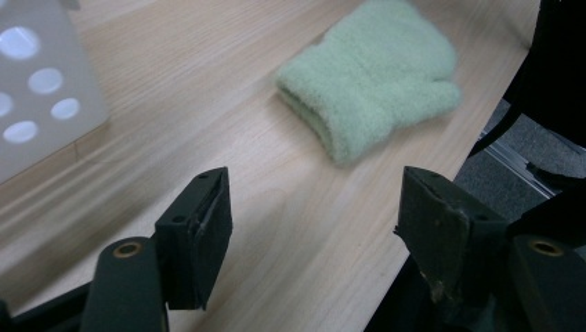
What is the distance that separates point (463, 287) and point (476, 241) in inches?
0.45

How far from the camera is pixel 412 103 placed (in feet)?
0.519

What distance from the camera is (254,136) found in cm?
14.7

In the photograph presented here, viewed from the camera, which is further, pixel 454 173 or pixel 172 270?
pixel 454 173

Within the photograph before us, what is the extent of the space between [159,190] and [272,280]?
0.195 feet

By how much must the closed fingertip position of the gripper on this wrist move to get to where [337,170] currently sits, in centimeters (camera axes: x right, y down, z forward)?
(1.3, -0.5, 3.7)

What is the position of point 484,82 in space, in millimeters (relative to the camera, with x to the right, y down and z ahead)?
(137, -60, 213)

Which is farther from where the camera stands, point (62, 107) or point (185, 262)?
point (62, 107)

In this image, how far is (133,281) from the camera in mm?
55

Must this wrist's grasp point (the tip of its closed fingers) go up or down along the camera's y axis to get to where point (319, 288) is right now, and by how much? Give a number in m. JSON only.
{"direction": "down", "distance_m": 0.043}

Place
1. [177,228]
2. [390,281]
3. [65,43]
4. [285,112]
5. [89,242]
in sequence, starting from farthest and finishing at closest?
1. [285,112]
2. [390,281]
3. [89,242]
4. [65,43]
5. [177,228]

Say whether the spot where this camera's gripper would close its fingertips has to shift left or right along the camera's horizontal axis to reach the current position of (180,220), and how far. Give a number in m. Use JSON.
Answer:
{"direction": "left", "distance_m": 0.035}

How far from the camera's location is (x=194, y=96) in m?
0.148

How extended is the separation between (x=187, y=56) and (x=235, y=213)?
8.9 cm

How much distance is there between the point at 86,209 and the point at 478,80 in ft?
0.805

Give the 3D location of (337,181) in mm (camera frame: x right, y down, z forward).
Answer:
(22, 8, 148)

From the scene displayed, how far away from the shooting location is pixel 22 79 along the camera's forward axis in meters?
0.086

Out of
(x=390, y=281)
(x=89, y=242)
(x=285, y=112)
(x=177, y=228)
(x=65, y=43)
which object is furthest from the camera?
(x=285, y=112)

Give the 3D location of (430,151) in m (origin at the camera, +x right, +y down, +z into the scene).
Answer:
(0.079, -0.008, 0.172)

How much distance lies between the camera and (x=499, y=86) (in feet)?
0.706

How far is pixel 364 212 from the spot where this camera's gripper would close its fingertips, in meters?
0.042

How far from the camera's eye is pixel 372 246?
0.137 m

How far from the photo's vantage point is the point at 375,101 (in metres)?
0.152

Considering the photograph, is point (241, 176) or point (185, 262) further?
point (241, 176)

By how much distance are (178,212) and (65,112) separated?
2.85 inches

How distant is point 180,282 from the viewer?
0.067m

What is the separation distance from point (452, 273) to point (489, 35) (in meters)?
0.249
